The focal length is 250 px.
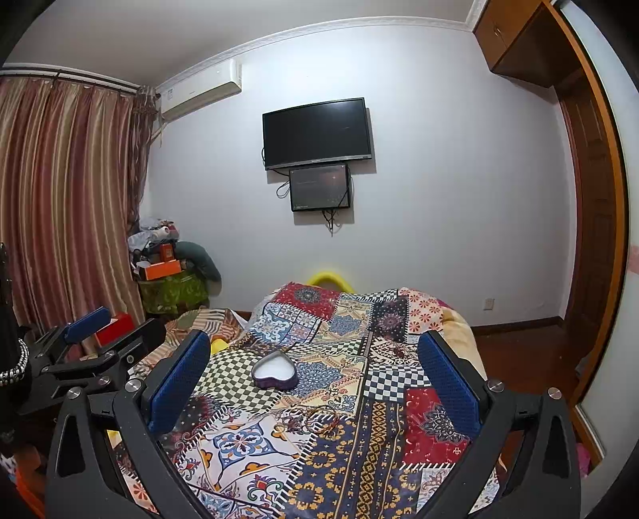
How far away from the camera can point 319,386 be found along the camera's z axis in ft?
1.547

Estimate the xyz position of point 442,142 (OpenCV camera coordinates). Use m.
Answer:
(0.867, -0.805, 1.322)

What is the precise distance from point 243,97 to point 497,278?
236.6 cm

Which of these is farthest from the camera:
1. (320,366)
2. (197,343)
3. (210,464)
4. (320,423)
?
(320,366)

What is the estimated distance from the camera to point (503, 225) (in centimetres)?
131.9

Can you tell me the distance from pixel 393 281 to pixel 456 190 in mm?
766

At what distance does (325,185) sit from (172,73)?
197.1 centimetres

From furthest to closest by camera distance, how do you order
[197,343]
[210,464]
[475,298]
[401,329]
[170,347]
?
[475,298] → [170,347] → [401,329] → [210,464] → [197,343]

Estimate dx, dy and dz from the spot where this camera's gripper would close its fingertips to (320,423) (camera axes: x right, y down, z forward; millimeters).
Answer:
(14, 229, 220)

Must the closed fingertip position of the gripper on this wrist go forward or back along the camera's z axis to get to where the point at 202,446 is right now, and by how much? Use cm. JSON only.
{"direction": "forward", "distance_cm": 15.5}

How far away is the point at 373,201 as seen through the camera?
60.59 inches

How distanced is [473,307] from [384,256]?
0.790 meters

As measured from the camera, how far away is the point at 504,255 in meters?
1.359

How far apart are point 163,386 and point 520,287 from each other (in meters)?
2.089

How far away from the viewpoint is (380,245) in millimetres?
1591

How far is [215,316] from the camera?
4.142ft

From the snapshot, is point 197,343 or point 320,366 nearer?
point 197,343

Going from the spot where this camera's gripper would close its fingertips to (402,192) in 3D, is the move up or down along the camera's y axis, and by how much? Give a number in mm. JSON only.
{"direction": "up", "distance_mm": 501}

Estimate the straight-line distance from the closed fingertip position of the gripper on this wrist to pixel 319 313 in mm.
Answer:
797

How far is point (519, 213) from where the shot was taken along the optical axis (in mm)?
1257

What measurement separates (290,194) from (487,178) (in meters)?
1.375

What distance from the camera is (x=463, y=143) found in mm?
1282

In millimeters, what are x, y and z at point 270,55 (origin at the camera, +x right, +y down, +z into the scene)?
(-332, -1686, 1446)

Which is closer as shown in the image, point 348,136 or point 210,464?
point 210,464

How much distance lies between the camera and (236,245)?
6.111 feet

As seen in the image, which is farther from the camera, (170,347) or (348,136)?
(348,136)

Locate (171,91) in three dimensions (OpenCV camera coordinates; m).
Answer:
(-1.298, -1.606, 1.602)
